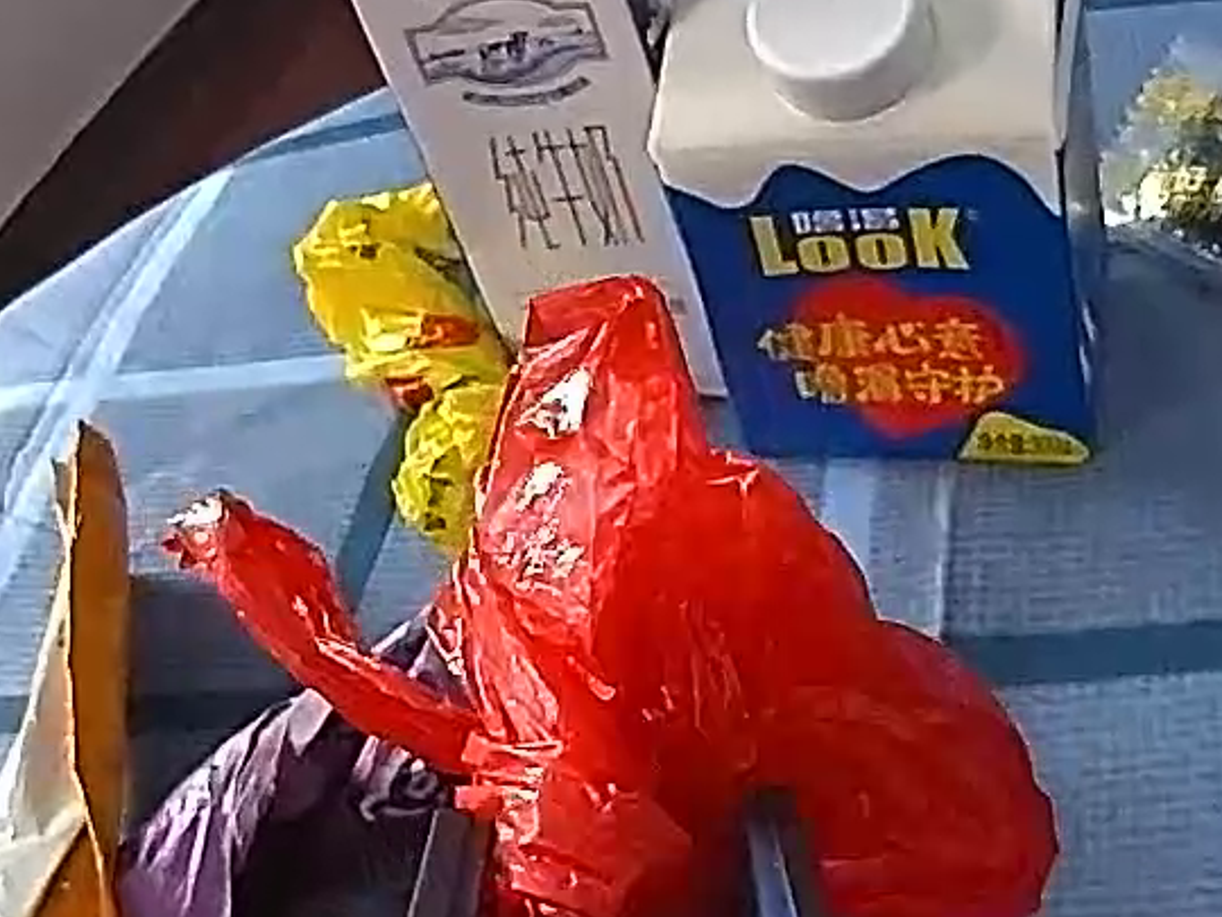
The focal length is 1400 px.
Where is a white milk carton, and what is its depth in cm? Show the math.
Location: (872, 125)
Endpoints: (666, 183), (1093, 153)
Size in the image = √((1093 − 666)² + (183 − 153)²) = 428 px
Actual size ≈ 7.4 cm
Distance from the camera = focal length × actual size / size in the image = 1400 × 7.4 / 428 = 24.2 cm
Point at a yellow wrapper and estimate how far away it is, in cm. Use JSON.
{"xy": [383, 268], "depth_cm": 31.1}
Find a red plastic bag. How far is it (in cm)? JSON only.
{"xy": [659, 635], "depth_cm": 11.5}
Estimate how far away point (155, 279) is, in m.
0.401
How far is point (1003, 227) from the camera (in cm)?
22.8
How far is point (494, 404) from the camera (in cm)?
28.6
